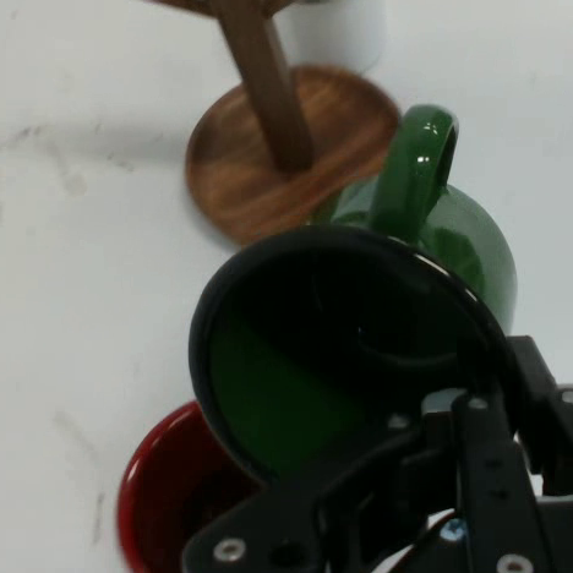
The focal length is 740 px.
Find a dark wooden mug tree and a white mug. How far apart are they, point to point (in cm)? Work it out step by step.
Dark wooden mug tree: at (293, 135), depth: about 44.3 cm
White mug: at (342, 33), depth: about 48.2 cm
Gap across the image: about 7.9 cm
Depth gap = 48.2 - 44.3 = 3.9 cm
Distance = sqrt(gap across the image^2 + depth gap^2) = sqrt(7.9^2 + 3.9^2) = 8.8 cm
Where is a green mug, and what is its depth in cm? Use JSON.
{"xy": [344, 317], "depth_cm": 24.7}
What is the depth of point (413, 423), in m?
0.148
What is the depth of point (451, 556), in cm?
10.7
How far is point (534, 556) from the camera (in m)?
0.096
